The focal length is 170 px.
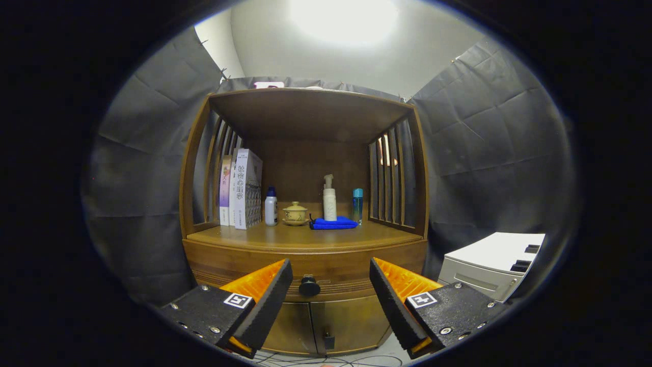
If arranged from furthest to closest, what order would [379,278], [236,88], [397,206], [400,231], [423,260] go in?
[236,88]
[397,206]
[400,231]
[423,260]
[379,278]

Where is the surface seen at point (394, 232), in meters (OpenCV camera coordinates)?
(0.164, 0.124, 0.392)

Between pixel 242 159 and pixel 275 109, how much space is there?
0.594 feet

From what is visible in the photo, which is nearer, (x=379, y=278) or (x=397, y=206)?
(x=379, y=278)

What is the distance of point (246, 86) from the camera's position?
3.433 ft

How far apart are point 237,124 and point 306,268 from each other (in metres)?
0.52

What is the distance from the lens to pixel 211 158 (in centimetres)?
35.0

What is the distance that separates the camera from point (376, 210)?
0.61m

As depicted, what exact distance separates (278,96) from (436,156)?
3.572ft

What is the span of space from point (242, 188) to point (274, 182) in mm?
211

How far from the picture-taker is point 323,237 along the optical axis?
1.225 ft

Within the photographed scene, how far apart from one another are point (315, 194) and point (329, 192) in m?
0.09

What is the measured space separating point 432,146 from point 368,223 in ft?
2.95

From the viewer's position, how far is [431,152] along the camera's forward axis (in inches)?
40.15

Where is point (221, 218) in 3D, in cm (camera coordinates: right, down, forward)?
(-31.4, 9.3, 40.5)

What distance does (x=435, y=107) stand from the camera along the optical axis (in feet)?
2.99

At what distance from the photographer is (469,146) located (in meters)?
0.69

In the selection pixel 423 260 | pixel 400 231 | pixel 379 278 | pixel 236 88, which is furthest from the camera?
pixel 236 88

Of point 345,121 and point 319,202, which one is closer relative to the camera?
point 345,121

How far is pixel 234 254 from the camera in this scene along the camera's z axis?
0.828 feet

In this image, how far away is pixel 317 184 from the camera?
2.078 ft

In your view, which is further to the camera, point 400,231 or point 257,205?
point 257,205

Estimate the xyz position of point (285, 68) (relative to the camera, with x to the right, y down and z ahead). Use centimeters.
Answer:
(-46.7, -146.0, 124.0)
